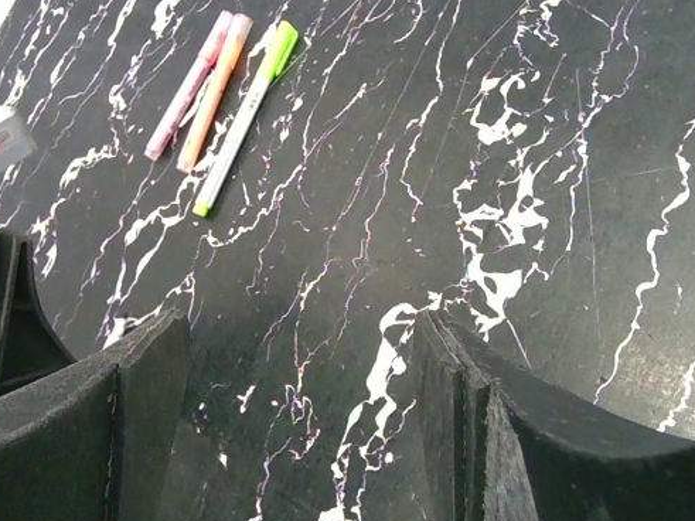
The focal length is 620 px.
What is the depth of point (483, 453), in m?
0.084
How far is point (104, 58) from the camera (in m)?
0.522
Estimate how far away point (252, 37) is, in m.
0.434
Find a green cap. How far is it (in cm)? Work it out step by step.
Pixel: (285, 40)
Edges: (269, 79), (290, 24)
Size in pixels = √((290 − 269)² + (79 − 24)²) = 59 px
Physical size ≈ 3.9 cm
Depth = focal length × physical size ÷ size in pixels = 620 × 3.9 ÷ 59 = 41.0 cm
